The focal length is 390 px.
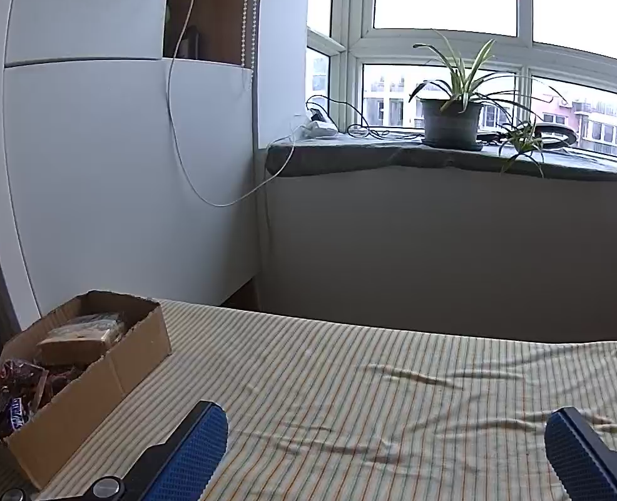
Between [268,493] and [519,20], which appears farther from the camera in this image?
[519,20]

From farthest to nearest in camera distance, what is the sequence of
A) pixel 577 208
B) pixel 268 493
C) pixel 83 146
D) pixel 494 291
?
pixel 494 291, pixel 577 208, pixel 83 146, pixel 268 493

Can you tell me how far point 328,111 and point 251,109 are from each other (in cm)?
56.1

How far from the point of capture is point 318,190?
861mm

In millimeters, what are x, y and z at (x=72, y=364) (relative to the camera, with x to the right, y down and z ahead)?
(-275, 115, 365)

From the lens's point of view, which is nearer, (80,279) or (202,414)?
(202,414)

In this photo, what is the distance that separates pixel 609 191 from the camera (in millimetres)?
610

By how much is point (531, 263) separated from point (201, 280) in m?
0.689

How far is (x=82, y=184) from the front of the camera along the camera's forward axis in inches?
18.44

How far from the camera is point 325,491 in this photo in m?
0.240

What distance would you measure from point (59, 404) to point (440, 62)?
1532 millimetres

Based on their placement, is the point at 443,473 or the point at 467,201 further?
the point at 467,201

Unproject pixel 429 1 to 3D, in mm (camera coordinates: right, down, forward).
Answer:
(419, -1018, 1257)

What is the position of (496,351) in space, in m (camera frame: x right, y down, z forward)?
(0.208, 0.112, 0.383)

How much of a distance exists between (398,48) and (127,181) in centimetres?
121.7

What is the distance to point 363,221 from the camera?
837 millimetres

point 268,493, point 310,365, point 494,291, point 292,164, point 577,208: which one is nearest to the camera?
point 268,493

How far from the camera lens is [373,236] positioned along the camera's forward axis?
83.8cm

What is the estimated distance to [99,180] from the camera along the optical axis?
49.9 cm

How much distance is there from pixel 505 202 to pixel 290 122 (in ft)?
2.010

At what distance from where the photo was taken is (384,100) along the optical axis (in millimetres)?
1472

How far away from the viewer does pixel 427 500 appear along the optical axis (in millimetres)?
222

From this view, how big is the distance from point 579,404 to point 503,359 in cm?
10.3
